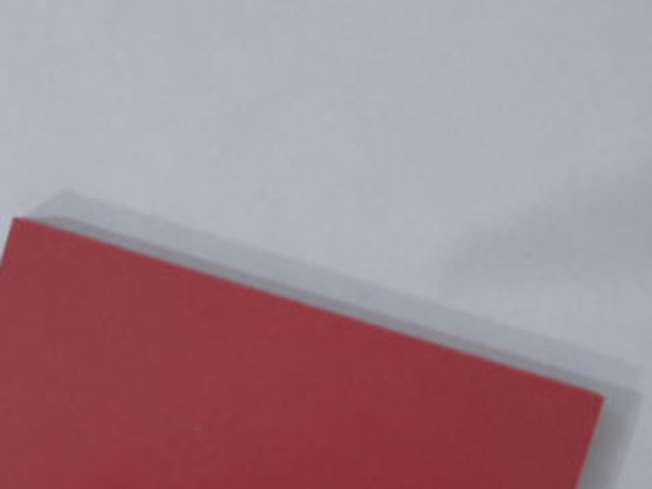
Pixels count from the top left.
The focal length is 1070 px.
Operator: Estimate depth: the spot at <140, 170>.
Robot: 18.1 cm
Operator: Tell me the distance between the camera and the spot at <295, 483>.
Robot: 17.8 cm
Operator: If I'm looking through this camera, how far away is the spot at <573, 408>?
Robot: 17.8 cm
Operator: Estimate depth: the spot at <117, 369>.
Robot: 17.6 cm
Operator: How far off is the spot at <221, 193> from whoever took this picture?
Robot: 18.1 cm
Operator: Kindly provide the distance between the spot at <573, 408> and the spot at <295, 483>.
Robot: 4.8 cm
